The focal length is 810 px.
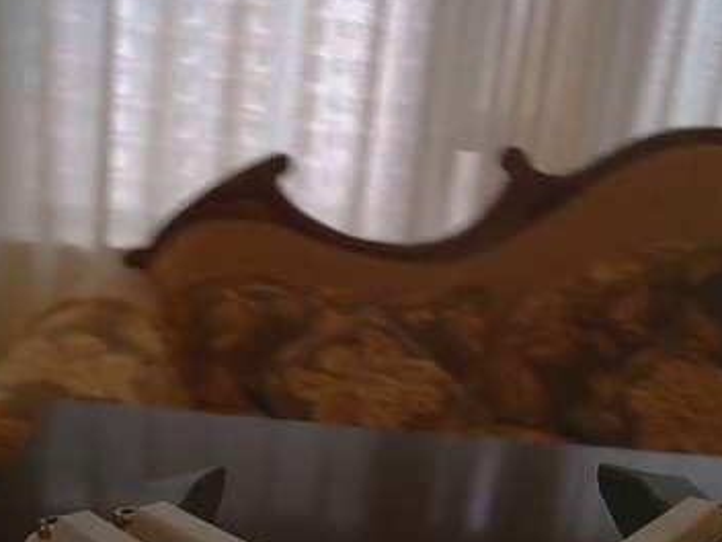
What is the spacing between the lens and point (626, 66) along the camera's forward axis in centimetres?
252.9

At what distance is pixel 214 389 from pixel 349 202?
1.021 meters

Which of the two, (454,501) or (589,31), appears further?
(589,31)

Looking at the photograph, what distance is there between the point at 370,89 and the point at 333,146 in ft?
0.675

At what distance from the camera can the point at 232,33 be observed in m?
2.397

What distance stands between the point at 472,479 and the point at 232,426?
0.211 metres

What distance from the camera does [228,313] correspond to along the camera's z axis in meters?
1.677

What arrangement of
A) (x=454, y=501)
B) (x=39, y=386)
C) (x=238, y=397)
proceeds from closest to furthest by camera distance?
(x=454, y=501) < (x=39, y=386) < (x=238, y=397)

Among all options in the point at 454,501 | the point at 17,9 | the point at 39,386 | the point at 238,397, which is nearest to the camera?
the point at 454,501

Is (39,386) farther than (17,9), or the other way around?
(17,9)

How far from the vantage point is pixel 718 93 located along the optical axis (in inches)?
100.74

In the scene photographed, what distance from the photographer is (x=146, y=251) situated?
1897 millimetres

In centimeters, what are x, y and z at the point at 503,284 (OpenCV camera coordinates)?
(32.9, 3.1, 186.5)

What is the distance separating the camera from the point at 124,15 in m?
2.366

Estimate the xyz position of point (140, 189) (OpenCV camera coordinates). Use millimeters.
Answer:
(-674, -247, 2485)

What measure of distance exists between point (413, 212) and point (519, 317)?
33.60 inches

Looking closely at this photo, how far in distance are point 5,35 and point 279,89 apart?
80.8 centimetres

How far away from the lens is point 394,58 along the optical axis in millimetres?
2445

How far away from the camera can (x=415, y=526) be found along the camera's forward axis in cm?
57.7

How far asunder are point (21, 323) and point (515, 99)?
169.8cm

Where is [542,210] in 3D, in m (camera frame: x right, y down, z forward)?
(0.441, -0.147, 1.967)

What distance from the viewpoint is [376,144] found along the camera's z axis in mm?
2503
